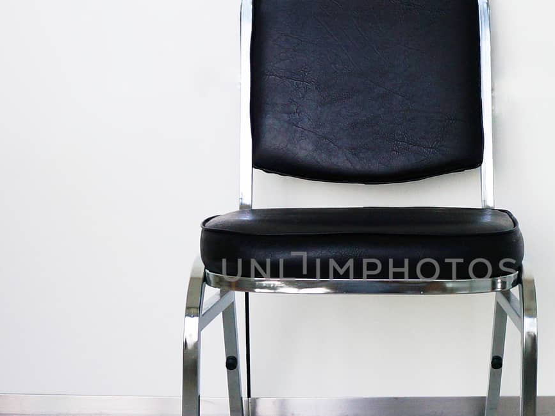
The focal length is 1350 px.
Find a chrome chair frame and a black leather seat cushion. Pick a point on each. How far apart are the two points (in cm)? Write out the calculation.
Chrome chair frame: pixel (346, 284), depth ~ 167.0 cm
Black leather seat cushion: pixel (364, 243), depth ~ 165.0 cm
Gap in the image plane ~ 5.5 cm
Depth gap = 167.0 - 165.0 = 2.0 cm
Distance = sqrt(gap in the image plane**2 + depth gap**2) = sqrt(5.5**2 + 2.0**2) = 5.9 cm
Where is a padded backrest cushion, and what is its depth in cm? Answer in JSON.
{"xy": [365, 54], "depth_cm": 203.1}
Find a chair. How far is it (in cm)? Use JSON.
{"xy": [361, 120], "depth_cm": 202.6}
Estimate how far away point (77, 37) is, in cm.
213.9
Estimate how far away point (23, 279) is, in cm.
219.5
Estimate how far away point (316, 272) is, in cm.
165.5
